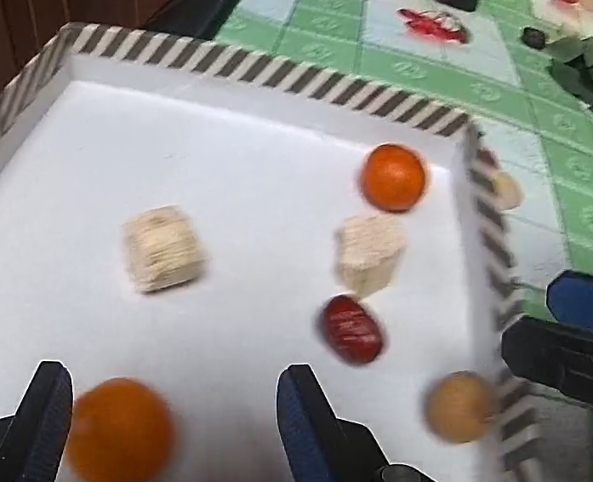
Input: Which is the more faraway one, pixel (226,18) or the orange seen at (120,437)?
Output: pixel (226,18)
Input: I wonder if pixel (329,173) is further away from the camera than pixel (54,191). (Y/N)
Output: Y
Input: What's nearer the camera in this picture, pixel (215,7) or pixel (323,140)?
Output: pixel (323,140)
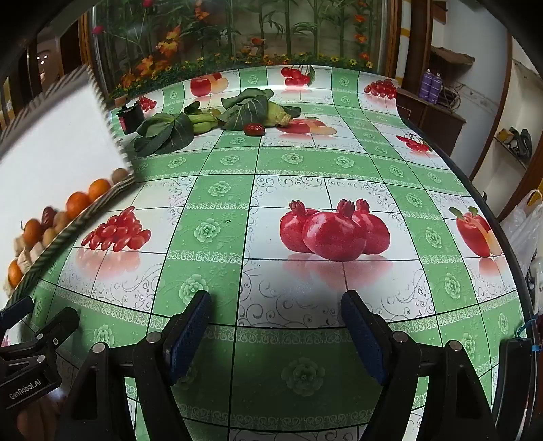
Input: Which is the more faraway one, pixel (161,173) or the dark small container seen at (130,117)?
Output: the dark small container seen at (130,117)
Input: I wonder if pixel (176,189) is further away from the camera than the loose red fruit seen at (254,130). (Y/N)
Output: N
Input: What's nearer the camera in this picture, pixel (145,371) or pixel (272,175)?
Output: pixel (145,371)
